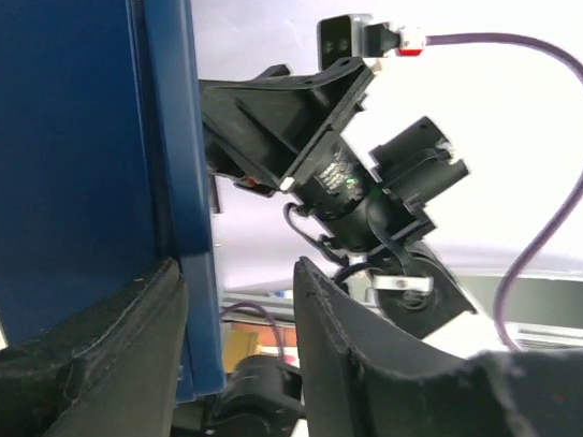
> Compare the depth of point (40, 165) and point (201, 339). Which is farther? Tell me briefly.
Probably point (201, 339).
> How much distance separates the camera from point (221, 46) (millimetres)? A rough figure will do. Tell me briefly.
496 millimetres or so.
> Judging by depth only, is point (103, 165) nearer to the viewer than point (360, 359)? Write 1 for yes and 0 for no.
0
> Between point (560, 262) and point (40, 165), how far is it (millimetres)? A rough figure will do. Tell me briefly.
Roughly 778 millimetres.
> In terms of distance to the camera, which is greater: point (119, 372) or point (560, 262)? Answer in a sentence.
That's point (560, 262).
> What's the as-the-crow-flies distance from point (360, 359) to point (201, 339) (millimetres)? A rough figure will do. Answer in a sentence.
It comes to 100 millimetres.
